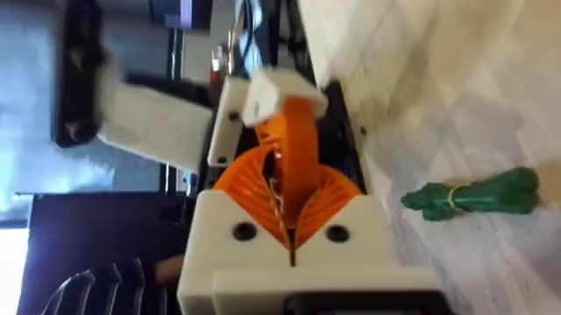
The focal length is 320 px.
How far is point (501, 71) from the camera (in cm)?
22.8
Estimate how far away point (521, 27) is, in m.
0.215
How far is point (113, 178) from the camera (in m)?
2.167
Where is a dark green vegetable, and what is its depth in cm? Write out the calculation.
Location: (473, 197)
Endpoints: (401, 200), (538, 189)
Apparent size = sqrt((538 - 401)^2 + (200 - 189)^2) = 137 px
True size ≈ 9.7 cm
Depth = focal length * true size / apparent size = 320 * 9.7 / 137 = 22.7 cm
